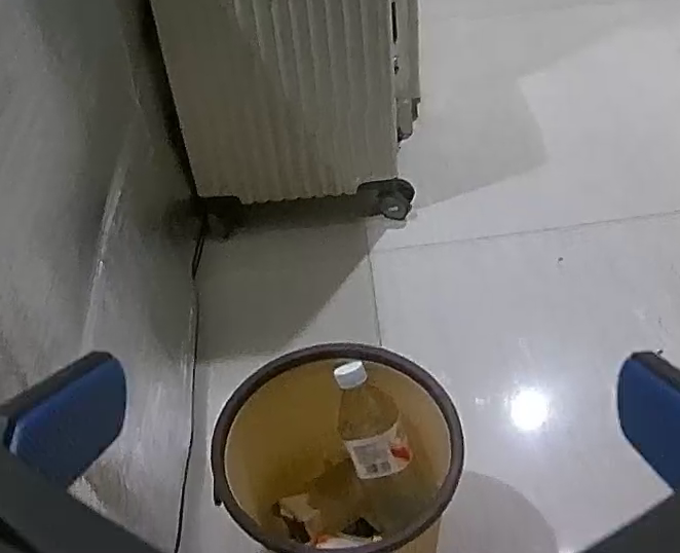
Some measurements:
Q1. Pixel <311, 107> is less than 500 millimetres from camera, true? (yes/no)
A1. No.

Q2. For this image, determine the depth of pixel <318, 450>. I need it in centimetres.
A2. 88.9 centimetres.

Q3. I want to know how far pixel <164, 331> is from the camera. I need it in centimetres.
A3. 98.3 centimetres.

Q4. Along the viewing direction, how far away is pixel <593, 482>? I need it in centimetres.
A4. 94.9 centimetres.

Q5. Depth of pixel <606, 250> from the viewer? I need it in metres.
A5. 1.215 metres.

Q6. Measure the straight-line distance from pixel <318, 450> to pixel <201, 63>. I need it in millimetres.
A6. 574 millimetres.

